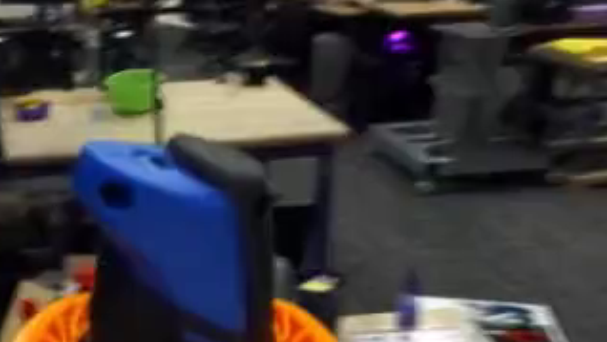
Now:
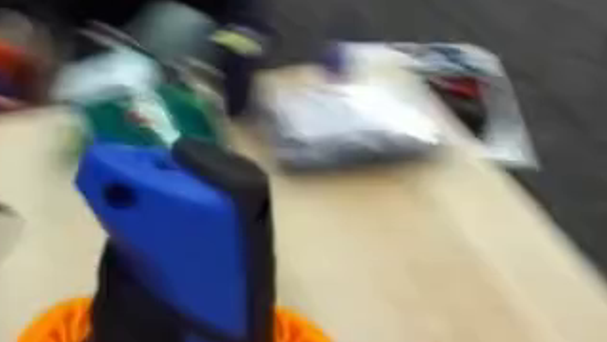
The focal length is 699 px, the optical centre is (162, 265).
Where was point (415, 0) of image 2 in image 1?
[482, 263]
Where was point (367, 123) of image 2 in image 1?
out of view
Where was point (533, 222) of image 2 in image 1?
out of view
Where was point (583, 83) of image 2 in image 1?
out of view
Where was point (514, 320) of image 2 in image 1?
out of view
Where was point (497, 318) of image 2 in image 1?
out of view
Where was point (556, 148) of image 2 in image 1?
out of view
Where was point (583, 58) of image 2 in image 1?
out of view
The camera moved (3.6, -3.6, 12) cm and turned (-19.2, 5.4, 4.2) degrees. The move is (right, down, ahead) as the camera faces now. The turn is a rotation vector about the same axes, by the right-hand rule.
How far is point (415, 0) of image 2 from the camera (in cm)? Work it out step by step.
Match in image 1: (482, 263)
Lens distortion: small
Without the rotation = (482, 263) rotated by (19.2, -5.4, -4.2) degrees = (413, 2)
Shift in x = 413 - 415 = -2 px, too small to triangulate
Depth: about 279.0 cm
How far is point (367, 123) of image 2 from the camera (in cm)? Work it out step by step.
Match in image 1: out of view, so can't triangulate
Depth: about 76.9 cm
